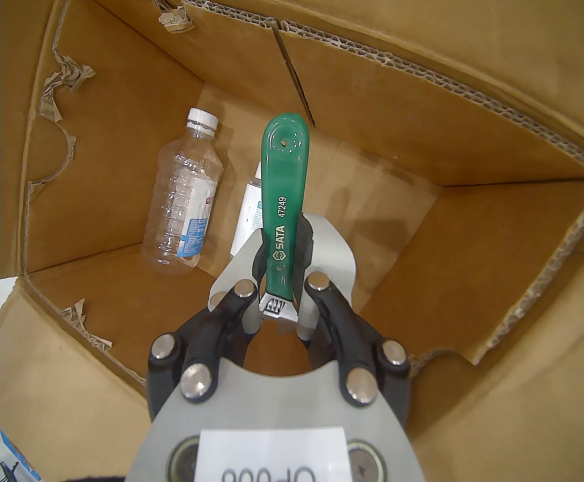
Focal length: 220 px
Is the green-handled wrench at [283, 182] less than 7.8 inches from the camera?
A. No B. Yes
B
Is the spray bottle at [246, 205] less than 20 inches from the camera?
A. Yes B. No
A
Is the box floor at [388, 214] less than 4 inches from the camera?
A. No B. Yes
A
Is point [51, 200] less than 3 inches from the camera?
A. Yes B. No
B
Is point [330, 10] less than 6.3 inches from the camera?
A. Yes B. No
A
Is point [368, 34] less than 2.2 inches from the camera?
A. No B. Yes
A
